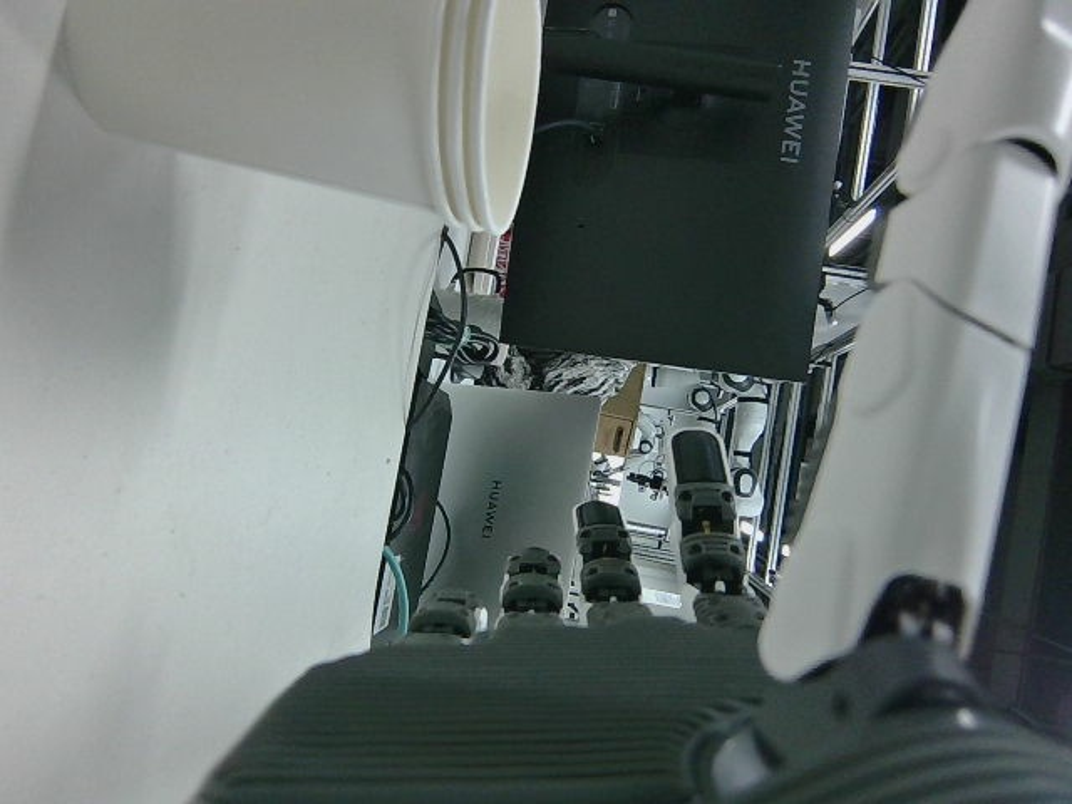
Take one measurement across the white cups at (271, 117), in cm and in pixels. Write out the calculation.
Real size ≈ 12.8 cm
Endpoints: (94, 117), (533, 117)
Size in pixels = 533 − 94 = 439 px
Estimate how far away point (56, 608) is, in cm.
23.9
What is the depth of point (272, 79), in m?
0.194
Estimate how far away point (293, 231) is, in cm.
35.9
